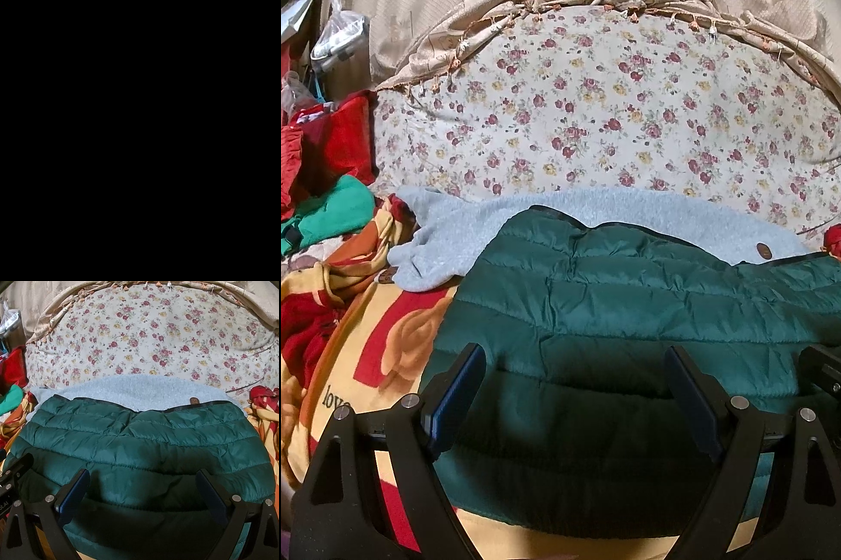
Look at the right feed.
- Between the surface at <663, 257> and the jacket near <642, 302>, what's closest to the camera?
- It looks like the jacket near <642, 302> is nearer.
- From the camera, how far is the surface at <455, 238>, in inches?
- It's about 16 inches away.
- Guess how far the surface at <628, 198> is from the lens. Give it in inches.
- Maybe 16 inches.
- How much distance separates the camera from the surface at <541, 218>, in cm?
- It's 26 centimeters away.
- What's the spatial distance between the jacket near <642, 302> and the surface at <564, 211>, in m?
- approx 0.30 meters
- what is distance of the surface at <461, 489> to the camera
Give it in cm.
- 10 centimeters or so.
